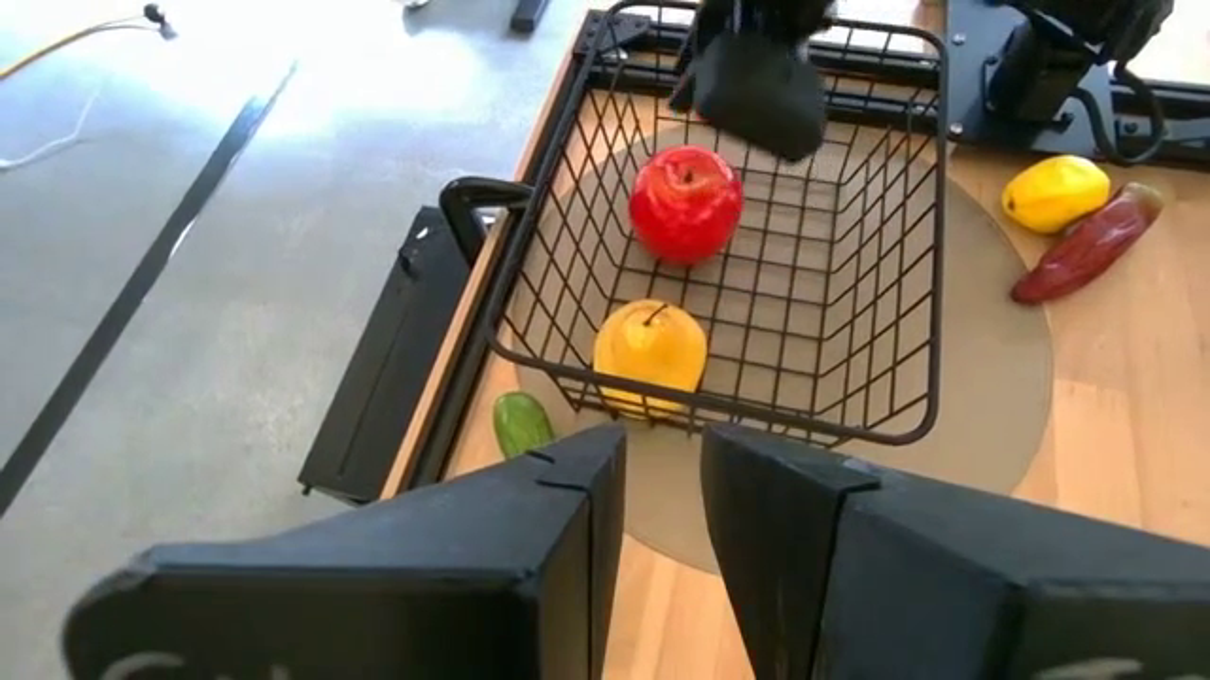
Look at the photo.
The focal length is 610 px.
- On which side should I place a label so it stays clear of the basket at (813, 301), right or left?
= left
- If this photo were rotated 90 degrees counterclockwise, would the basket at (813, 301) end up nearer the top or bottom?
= top
